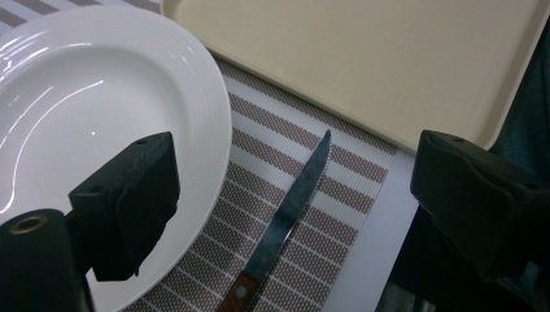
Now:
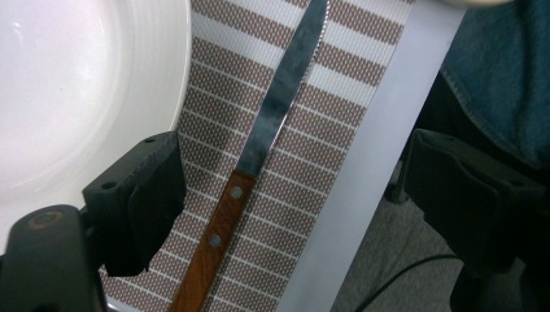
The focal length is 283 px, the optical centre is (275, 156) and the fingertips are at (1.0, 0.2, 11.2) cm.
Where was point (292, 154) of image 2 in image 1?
[293, 263]
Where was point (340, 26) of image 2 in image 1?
[339, 165]
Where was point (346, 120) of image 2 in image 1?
[341, 239]
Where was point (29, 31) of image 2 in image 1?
[100, 138]
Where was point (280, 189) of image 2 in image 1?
[280, 295]
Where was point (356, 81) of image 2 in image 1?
[350, 208]
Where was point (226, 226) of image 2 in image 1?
out of view
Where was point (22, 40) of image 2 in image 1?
[93, 145]
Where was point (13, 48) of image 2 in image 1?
[84, 149]
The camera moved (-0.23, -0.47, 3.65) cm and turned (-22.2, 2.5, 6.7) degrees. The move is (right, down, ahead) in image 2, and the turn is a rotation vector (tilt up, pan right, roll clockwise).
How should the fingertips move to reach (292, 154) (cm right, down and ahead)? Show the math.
In image 1: (293, 263)
Lens distortion: small
Corrected for the turn = (293, 263) rotated by (22.2, -2.5, -6.7) degrees = (285, 147)
Disparity in x = 285 - 292 = -7 px, too small to triangulate
Estimated depth: about 15.4 cm
Right of the camera = (x - centre x) * depth / focal length = (292 - 275) * 15.4 / 283 = 0.9 cm
Down from the camera = (y - centre y) * depth / focal length = (154 - 156) * 15.4 / 283 = -0.1 cm
Offset = (right, down, depth) - fingertips = (0.9, -0.1, 15.4) - (1.0, 0.2, 11.2) = (-0.1, -0.3, 4.2) cm
Between the fingers? no
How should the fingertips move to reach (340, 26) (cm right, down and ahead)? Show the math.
In image 1: (339, 165)
Lens distortion: small
Corrected for the turn = (339, 165) rotated by (22.2, -2.5, -6.7) degrees = (324, 44)
Disparity in y = 44 - 26 = 18 px
Pixels from centre = 44 - 156 = -112 px
Depth = (focal length * move down - pixels from centre * move ahead) / disparity = (283 * (-0.47) - (-112) * 3.65) / 18 = (-133.01 - (-408.8)) / 18 = 275.79 / 18 = 15.3 cm
Right of the camera = (x - centre x) * depth / focal length = (340 - 275) * 15.3 / 283 = 3.5 cm
Down from the camera = (y - centre y) * depth / focal length = (26 - 156) * 15.3 / 283 = -7.0 cm
Offset = (right, down, depth) - fingertips = (3.5, -7.0, 15.3) - (1.0, 0.2, 11.2) = (2.5, -7.2, 4.1) cm
Between the fingers? no
